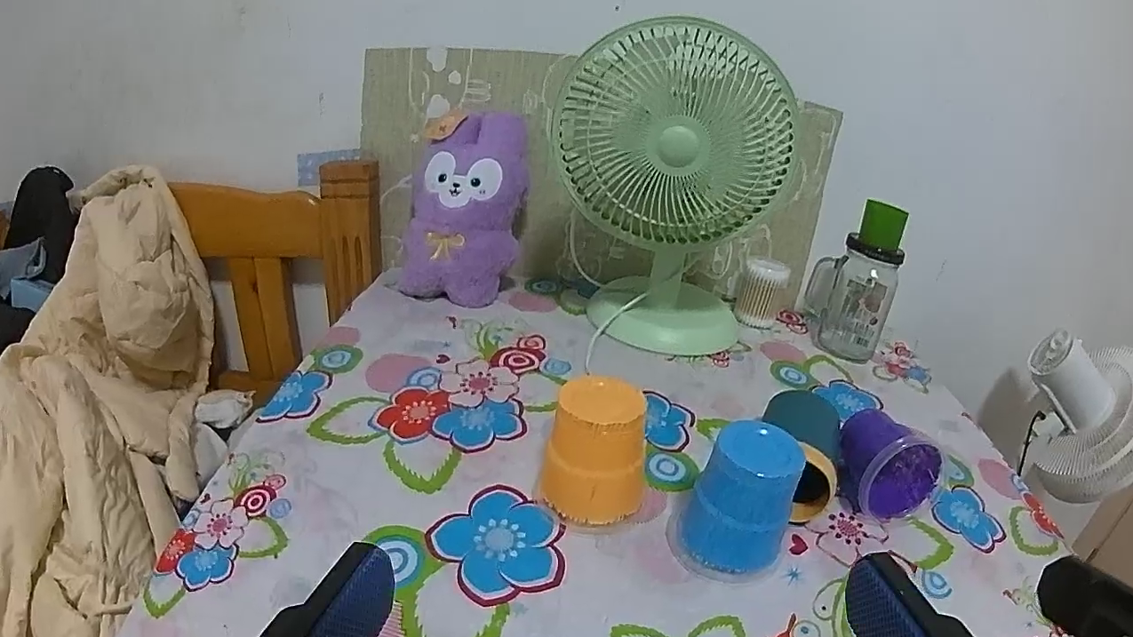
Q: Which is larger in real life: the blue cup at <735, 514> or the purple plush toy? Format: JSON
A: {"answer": "purple plush toy"}
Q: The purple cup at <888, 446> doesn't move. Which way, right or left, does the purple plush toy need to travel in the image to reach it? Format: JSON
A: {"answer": "right"}
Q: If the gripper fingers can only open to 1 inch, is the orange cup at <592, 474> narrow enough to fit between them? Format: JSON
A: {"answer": false}
